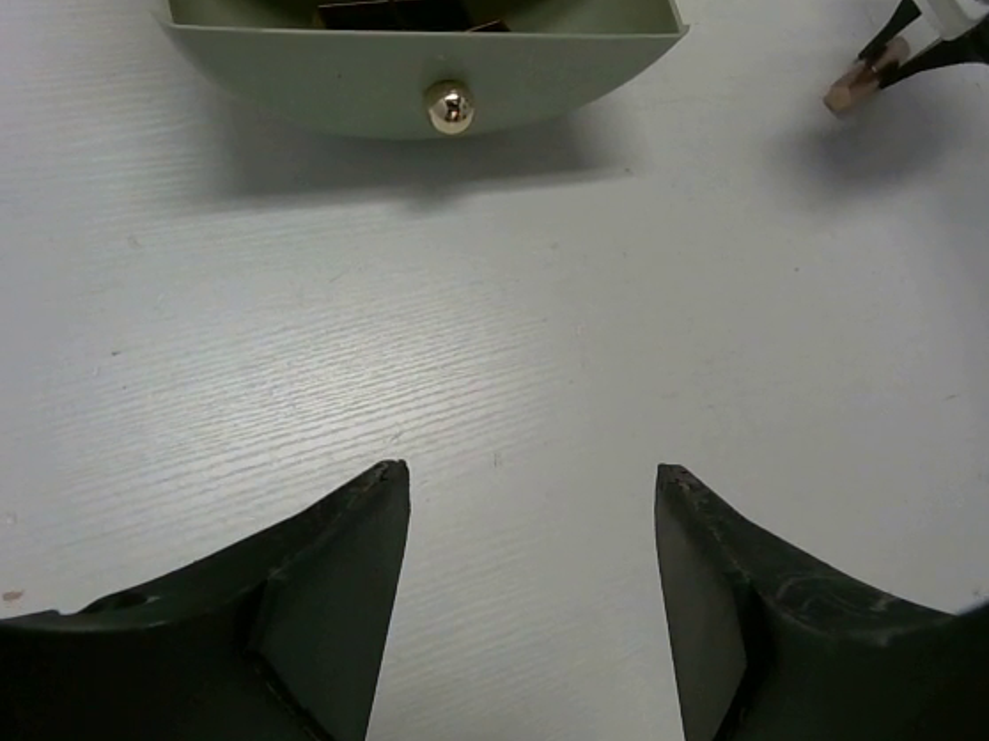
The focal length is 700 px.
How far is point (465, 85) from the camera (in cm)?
29.9
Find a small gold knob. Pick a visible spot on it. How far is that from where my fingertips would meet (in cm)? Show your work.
Where the fingertips would meet: at (528, 478), depth ≈ 14.9 cm
Small gold knob: at (451, 109), depth ≈ 29.9 cm
Ahead = object depth − fingertip depth = 29.9 − 14.9 = 15.0 cm
Right of the fingertips ≈ -3.9 cm
Down from the fingertips ≈ -14.2 cm
Total distance = √(ahead² + right² + down²) = √(15.0² + (-3.9)² + (-14.2)²) = 21.0 cm
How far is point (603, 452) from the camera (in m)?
0.353
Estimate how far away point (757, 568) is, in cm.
8.8
